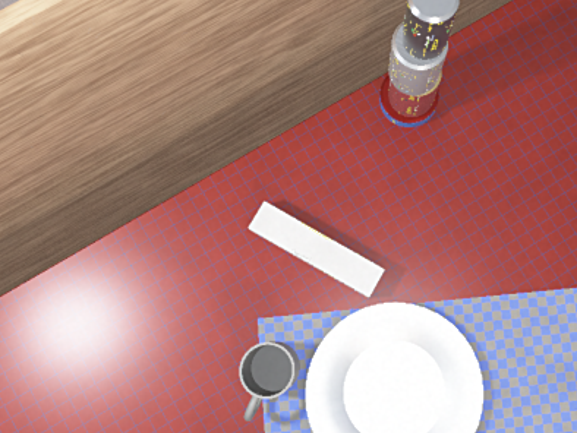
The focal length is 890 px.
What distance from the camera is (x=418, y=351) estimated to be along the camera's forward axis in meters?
1.233

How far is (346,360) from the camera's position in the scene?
48.68 inches

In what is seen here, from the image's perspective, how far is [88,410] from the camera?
49.78 inches

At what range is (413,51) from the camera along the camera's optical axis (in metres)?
0.985

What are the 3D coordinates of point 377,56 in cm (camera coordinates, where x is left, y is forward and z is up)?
(-15.7, 156.7, 28.6)

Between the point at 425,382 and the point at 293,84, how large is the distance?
0.532 metres

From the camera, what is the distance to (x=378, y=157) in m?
1.278

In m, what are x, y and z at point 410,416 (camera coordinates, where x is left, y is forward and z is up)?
(-0.168, 1.223, -0.272)

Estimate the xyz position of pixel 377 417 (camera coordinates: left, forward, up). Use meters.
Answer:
(-0.122, 1.227, -0.273)

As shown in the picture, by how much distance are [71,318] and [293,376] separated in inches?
13.33

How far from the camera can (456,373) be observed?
121.9cm

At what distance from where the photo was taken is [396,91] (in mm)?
1155

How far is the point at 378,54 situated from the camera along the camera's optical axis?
1.564 m

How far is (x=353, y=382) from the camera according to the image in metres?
1.235
